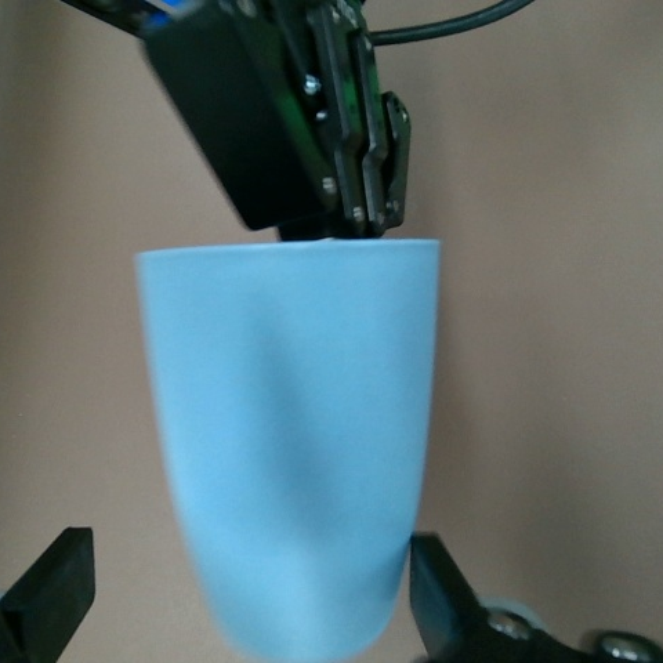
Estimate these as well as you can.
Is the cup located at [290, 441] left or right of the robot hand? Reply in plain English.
The cup located at [290, 441] lies to the gripper's right.
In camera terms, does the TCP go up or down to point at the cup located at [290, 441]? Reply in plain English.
To be aimed dead at the cup located at [290, 441], I should move in my camera view up.
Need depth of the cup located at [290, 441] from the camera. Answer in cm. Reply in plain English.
The z-distance from the camera to the cup located at [290, 441] is 14.0 centimetres.
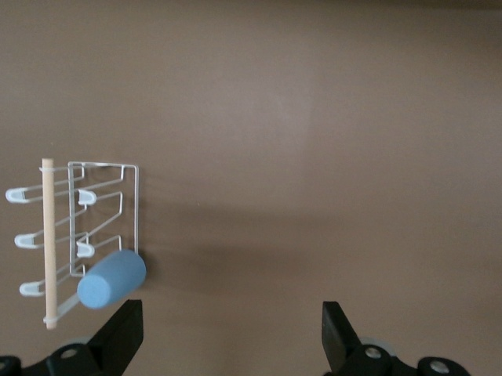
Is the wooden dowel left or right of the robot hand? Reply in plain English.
The wooden dowel lies to the gripper's left.
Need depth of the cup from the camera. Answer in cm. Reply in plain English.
The z-distance from the camera to the cup is 47.8 centimetres.
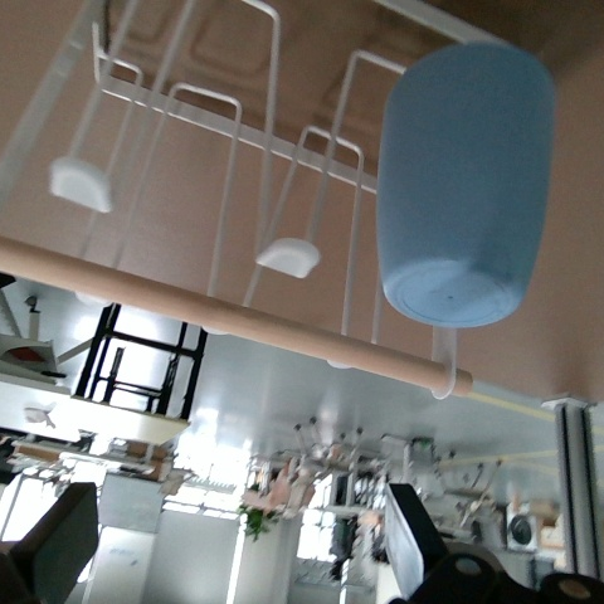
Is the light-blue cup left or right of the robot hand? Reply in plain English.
The light-blue cup lies to the gripper's right.
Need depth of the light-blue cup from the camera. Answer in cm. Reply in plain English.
The z-distance from the camera to the light-blue cup is 18.3 centimetres.
